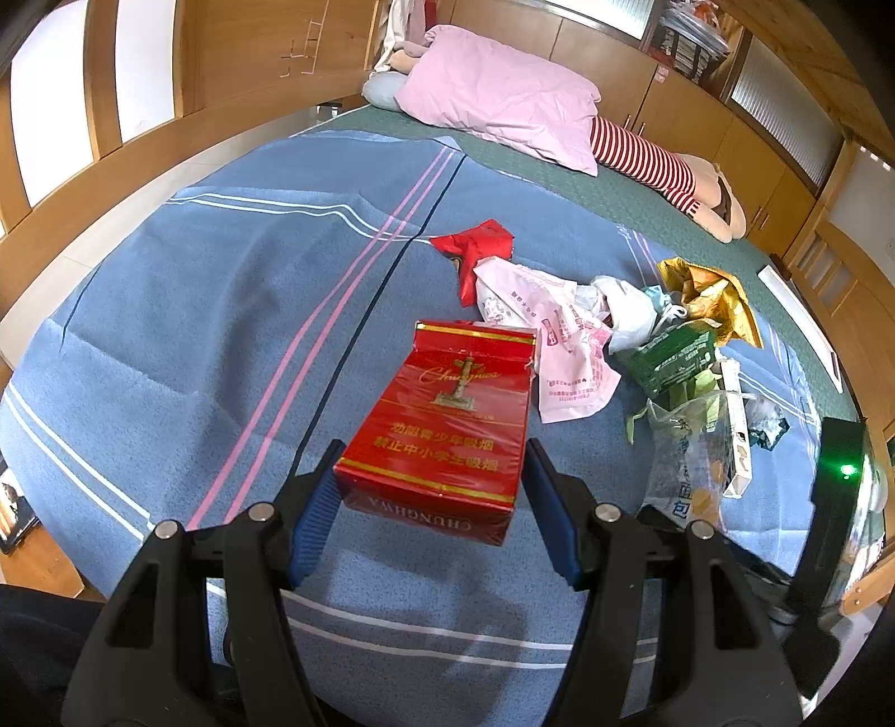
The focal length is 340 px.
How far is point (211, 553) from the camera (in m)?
0.061
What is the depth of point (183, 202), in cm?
30.6
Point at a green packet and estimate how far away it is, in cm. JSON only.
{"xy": [682, 352], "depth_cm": 22.4}
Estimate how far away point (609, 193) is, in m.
0.609
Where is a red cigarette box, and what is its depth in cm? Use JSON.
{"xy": [436, 453], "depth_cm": 10.1}
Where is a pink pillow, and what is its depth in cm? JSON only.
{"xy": [495, 91], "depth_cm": 59.9}
